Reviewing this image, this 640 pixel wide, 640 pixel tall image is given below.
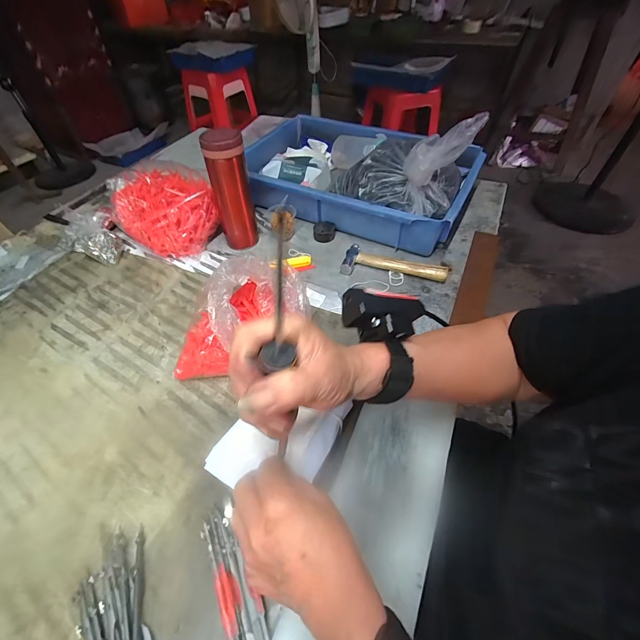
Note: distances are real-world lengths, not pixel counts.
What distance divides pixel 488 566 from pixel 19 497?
0.43 m

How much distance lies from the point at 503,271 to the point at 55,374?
1.52 m

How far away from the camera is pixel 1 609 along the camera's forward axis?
0.918 ft

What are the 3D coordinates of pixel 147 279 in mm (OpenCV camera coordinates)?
(-285, -69, 519)

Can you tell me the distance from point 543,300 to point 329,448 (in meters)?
1.35

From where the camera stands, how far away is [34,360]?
41.9cm

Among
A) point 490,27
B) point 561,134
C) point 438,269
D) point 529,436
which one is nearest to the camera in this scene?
point 529,436

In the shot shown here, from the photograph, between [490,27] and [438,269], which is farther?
[490,27]

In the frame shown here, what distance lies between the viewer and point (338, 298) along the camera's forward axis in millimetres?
492

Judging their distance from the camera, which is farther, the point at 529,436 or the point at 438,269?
the point at 438,269

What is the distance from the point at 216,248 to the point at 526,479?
0.52 metres

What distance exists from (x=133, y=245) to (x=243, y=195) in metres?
0.24

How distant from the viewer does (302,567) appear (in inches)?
8.83

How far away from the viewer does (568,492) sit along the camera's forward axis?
224 mm

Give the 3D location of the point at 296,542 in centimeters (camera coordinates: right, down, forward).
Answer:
(-1.6, 14.4, 22.7)

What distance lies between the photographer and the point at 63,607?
280 millimetres

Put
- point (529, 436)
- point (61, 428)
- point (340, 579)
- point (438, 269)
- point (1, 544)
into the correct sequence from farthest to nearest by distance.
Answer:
point (438, 269) → point (61, 428) → point (1, 544) → point (529, 436) → point (340, 579)

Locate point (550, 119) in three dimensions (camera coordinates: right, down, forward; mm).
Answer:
(1251, -1107, 1787)

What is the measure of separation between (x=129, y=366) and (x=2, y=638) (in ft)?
0.81

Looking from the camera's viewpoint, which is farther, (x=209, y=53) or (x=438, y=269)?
(x=209, y=53)

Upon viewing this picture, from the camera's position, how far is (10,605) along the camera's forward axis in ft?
0.92

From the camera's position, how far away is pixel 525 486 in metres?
0.25

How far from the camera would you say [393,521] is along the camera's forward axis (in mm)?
316
